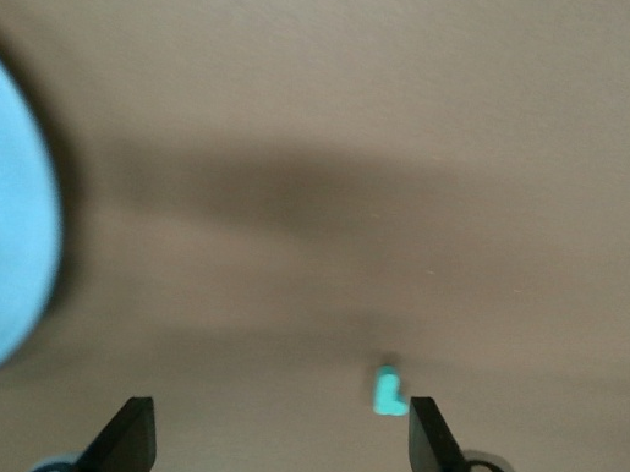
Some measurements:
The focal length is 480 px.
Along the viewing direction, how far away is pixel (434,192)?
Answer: Around 21cm
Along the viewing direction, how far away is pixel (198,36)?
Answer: Around 19cm
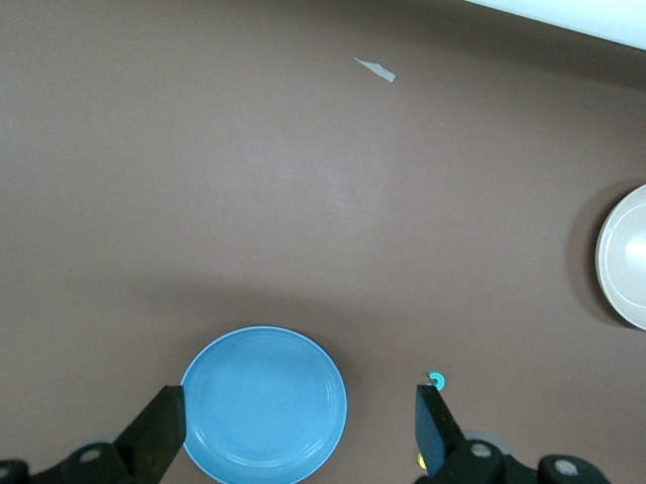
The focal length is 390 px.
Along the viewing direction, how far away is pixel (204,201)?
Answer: Around 46cm
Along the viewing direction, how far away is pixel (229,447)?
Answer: Around 47cm
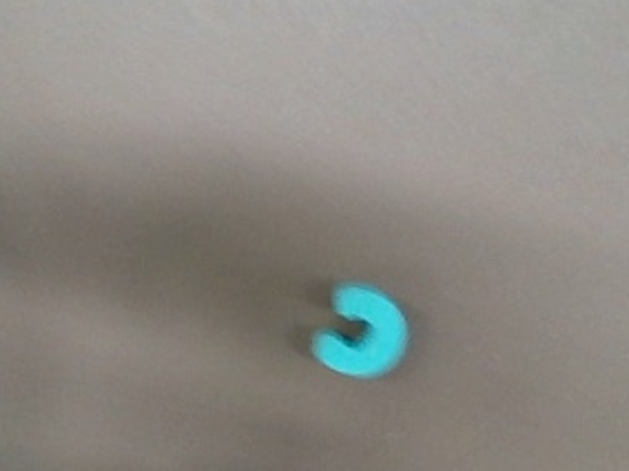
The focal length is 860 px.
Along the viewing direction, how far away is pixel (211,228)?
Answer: Around 23cm
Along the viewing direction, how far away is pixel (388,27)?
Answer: Around 22cm
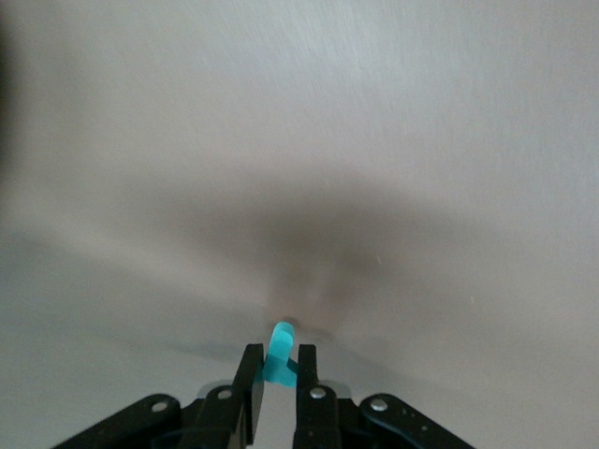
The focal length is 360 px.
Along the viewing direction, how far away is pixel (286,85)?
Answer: Around 14cm
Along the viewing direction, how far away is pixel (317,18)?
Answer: Around 13cm
